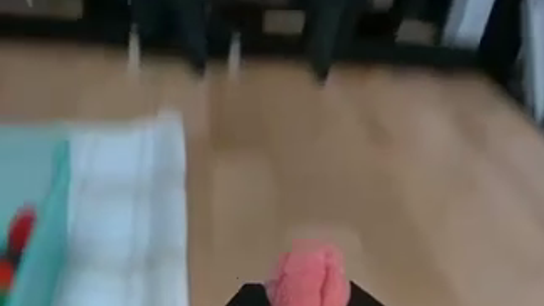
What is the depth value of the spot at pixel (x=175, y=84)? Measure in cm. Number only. 53.5
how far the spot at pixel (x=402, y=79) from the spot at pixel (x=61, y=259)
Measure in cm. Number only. 45.5
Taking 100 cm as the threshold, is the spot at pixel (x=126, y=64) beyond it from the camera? nope
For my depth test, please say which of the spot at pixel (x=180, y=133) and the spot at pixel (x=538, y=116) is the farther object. spot at pixel (x=538, y=116)
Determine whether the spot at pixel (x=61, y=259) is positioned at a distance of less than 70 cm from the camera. yep
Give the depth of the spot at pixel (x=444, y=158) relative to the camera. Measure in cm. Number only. 46.8
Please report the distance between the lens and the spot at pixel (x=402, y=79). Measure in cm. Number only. 62.9
